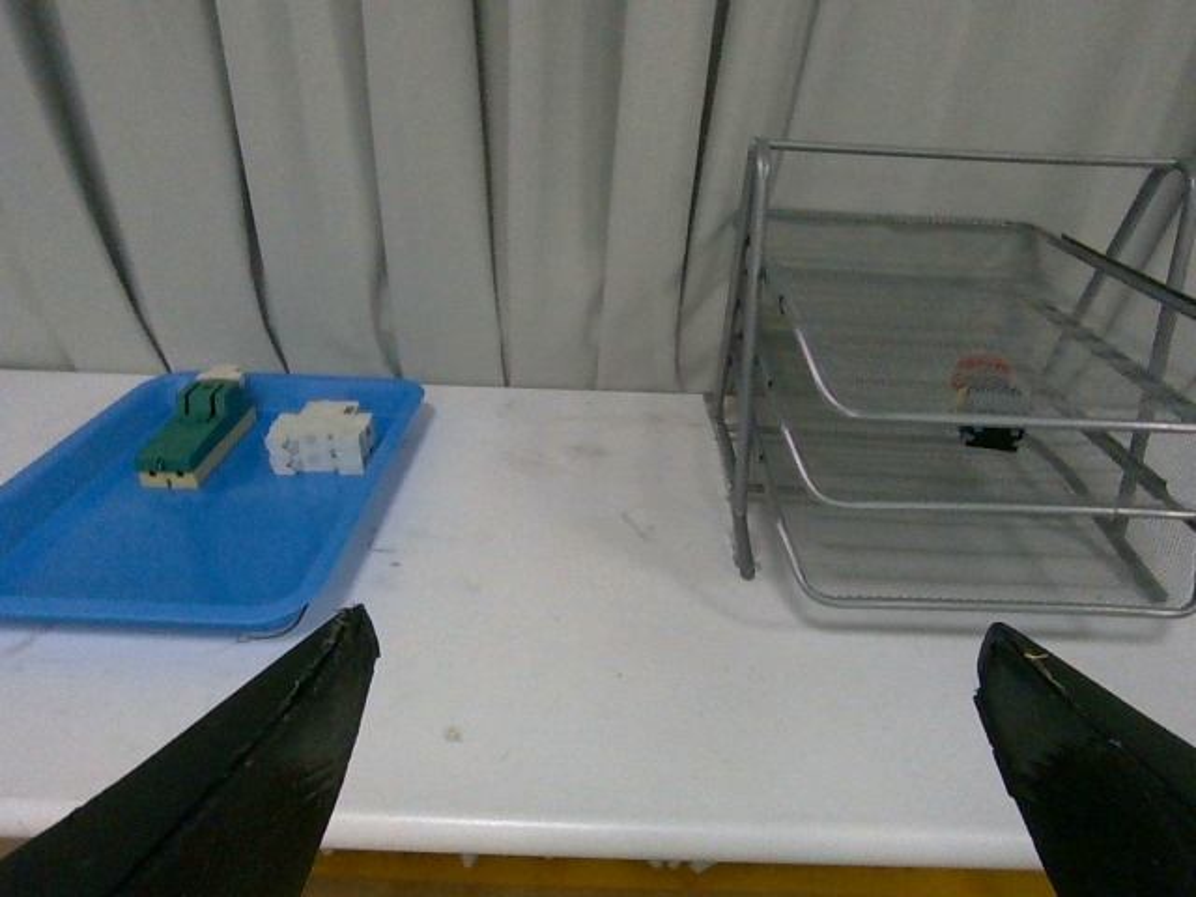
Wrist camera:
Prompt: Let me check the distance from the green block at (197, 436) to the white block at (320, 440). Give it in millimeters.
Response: 102

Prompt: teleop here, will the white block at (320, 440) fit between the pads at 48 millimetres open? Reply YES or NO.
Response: NO.

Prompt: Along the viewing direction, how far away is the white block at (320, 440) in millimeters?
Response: 595

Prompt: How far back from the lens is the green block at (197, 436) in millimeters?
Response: 598

